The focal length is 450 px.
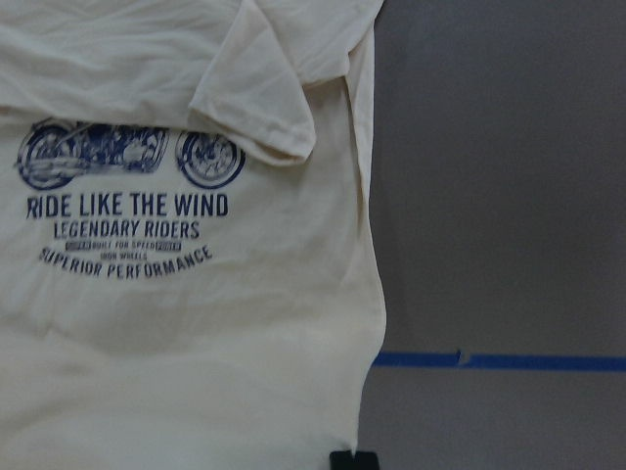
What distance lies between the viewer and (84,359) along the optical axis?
34.2cm

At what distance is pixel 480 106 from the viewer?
0.335 m

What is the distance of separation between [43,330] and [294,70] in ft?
0.897

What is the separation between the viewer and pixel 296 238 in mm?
334

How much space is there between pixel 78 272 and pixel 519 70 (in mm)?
364

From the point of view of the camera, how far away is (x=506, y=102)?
33.5cm

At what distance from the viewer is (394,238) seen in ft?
1.097

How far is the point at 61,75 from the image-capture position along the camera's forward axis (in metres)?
0.341

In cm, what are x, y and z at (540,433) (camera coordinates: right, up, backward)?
(16.3, -14.4, -32.5)

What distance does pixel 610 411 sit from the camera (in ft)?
1.063

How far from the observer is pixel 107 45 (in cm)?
34.1

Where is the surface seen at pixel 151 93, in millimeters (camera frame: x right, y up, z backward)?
(-122, 105, -340)

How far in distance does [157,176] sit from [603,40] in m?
0.346

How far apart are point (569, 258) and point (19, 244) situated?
411 millimetres

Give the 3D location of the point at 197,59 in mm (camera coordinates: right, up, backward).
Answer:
(-88, 131, -340)

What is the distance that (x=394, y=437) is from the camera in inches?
12.98

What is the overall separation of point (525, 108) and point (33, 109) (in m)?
0.370

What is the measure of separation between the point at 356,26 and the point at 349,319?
0.219 m
